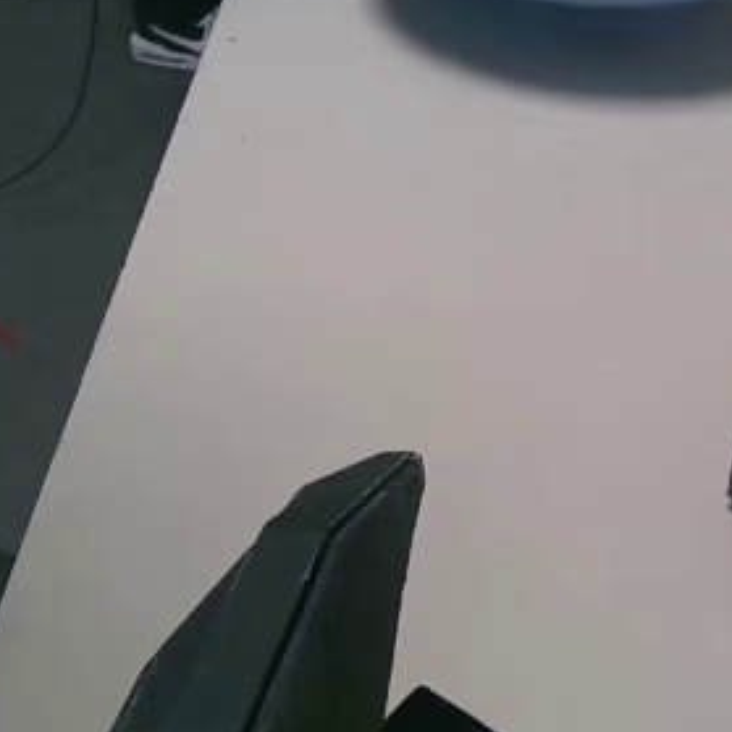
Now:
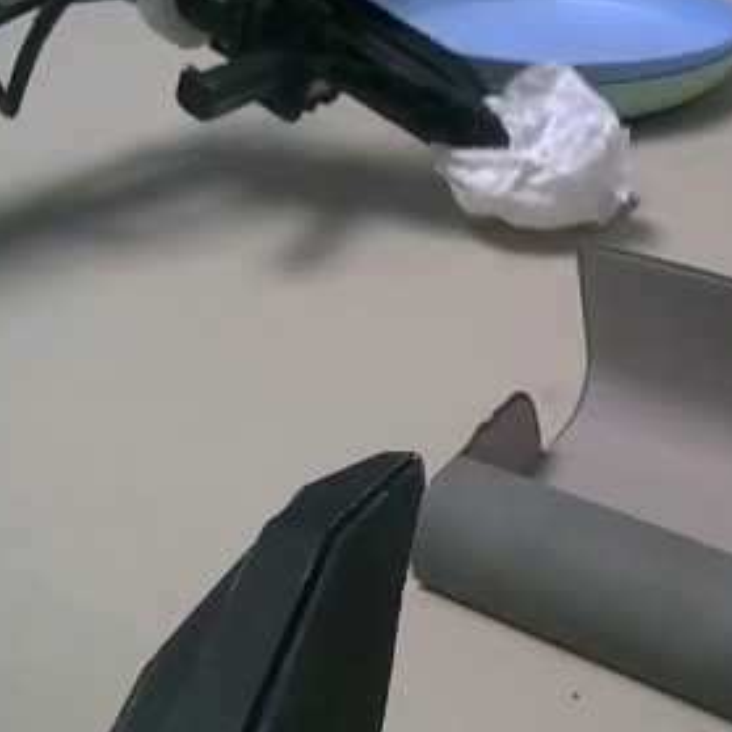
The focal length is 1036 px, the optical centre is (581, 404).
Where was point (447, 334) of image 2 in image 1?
out of view
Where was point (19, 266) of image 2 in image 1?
[425, 77]
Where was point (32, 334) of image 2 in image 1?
[424, 144]
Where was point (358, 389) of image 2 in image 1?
[711, 291]
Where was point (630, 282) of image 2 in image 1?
out of view
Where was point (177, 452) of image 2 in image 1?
[528, 296]
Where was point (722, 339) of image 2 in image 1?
out of view
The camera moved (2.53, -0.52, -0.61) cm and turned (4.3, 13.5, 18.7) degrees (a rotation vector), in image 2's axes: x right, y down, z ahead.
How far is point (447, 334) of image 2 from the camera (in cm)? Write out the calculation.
Match in image 1: out of view, so can't triangulate
Depth ≈ 33.1 cm
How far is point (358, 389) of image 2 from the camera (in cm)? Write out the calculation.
Match in image 1: (711, 291)
Lens distortion: small
With the camera's turn undone = (711, 291) rotated by (-4.3, -13.5, -18.7) degrees = (440, 372)
Shift in x = 440 - 358 = 82 px
Pixels from centre = 440 - 581 = -141 px
Depth = (focal length · move right - pixels from centre · move ahead) / shift = (1036 · 2.53 - (-141) · (-0.61)) / 82 = (2621.08 - 86.01) / 82 = 2535.07 / 82 = 30.9 cm
